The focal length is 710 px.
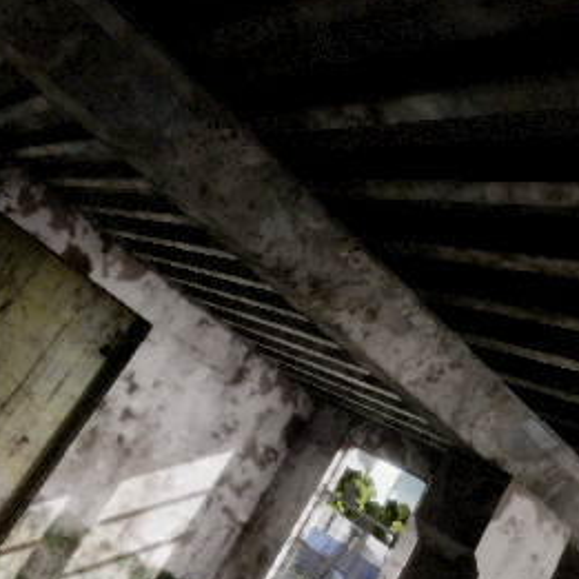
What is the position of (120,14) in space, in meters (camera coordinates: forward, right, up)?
(2.89, -0.72, 1.18)

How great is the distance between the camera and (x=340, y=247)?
378cm

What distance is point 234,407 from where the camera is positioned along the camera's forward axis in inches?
431

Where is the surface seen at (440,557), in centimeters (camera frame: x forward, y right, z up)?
(500, 99, -176)

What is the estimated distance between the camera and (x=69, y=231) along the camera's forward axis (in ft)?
30.1

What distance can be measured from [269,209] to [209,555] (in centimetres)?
876

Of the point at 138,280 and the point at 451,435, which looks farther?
the point at 138,280

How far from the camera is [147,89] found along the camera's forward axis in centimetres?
311

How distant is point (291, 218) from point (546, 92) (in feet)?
5.42

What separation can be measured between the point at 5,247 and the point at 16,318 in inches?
37.3

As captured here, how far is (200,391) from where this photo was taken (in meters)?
10.6

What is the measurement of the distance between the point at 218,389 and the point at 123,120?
26.1ft

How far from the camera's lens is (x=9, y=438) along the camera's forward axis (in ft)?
30.9

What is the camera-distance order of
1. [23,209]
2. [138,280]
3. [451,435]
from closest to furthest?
[451,435] < [23,209] < [138,280]

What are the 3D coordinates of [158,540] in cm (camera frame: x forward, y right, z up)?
(1056, -191, -354)

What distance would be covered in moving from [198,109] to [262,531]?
8977 millimetres

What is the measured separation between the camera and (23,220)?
881 centimetres

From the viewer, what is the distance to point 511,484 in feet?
15.8

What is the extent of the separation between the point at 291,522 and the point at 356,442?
58.1 inches

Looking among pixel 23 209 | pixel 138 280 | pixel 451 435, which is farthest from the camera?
pixel 138 280

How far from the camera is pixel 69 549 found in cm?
982
